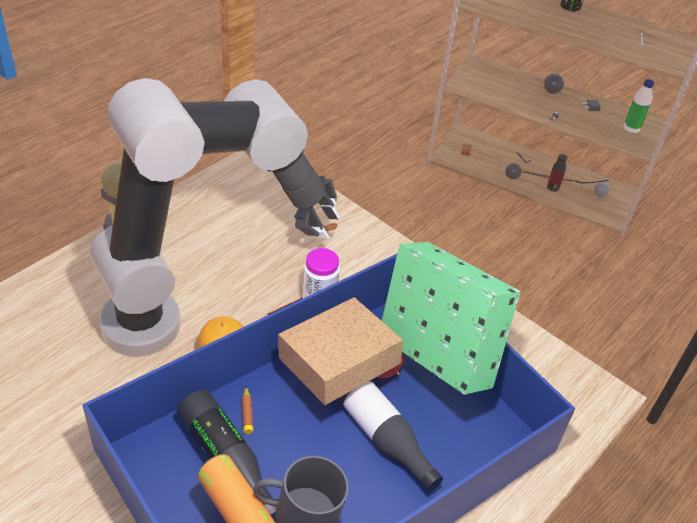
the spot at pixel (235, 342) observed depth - 4.4 feet
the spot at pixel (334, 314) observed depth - 4.5 feet
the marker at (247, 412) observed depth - 4.4 feet
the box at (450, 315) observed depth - 4.2 feet
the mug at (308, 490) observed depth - 3.9 feet
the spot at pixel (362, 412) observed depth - 4.3 feet
